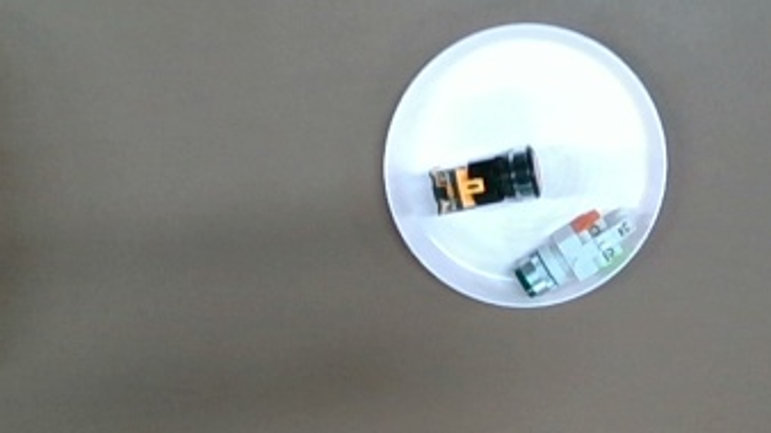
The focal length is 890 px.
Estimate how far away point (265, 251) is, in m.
0.604
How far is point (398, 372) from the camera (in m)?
0.623
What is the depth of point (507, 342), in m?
0.619
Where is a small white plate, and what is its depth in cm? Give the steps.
Location: (516, 85)
Opposite edges: (524, 23), (524, 306)
Size in the image = 306 − 23 = 283 px
Actual size ≈ 18.5 cm
Depth = focal length × actual size / size in the image = 890 × 18.5 / 283 = 58.2 cm
